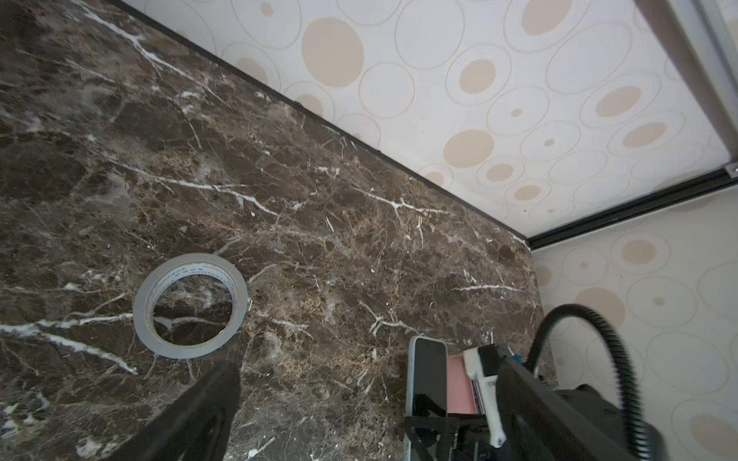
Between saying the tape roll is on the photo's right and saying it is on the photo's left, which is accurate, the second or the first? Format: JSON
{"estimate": "the second"}
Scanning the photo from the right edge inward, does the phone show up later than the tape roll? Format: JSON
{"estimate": "no"}
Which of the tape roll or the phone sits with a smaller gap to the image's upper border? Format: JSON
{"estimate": "the tape roll"}
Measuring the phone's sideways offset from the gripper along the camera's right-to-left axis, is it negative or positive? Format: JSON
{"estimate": "negative"}
